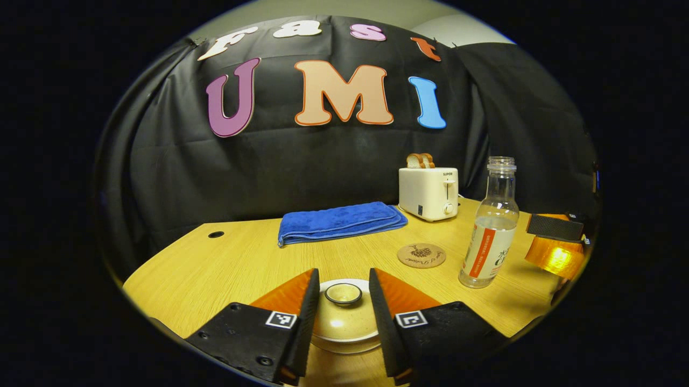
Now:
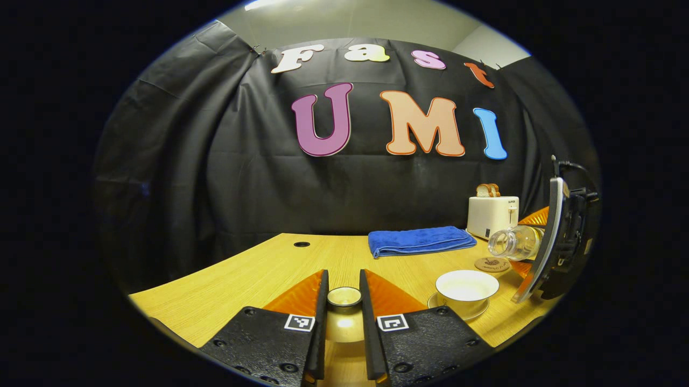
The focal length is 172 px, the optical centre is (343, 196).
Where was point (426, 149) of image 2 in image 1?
[344, 118]
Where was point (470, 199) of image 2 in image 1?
[400, 170]
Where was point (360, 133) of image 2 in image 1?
[269, 107]
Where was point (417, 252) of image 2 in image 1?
[330, 238]
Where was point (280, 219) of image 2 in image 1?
[200, 209]
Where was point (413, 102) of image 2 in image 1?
[333, 71]
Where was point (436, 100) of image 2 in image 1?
[362, 67]
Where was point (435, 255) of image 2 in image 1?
[351, 239]
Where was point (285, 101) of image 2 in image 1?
[201, 85]
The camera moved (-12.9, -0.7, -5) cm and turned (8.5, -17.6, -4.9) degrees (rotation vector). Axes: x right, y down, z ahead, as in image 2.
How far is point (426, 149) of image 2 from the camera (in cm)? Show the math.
Match in image 1: (344, 118)
Lens distortion: too large to triangulate
Estimated depth ≈ 59.1 cm
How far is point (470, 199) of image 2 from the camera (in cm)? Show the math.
Match in image 1: (400, 170)
Lens distortion: too large to triangulate
Estimated depth ≈ 55.5 cm
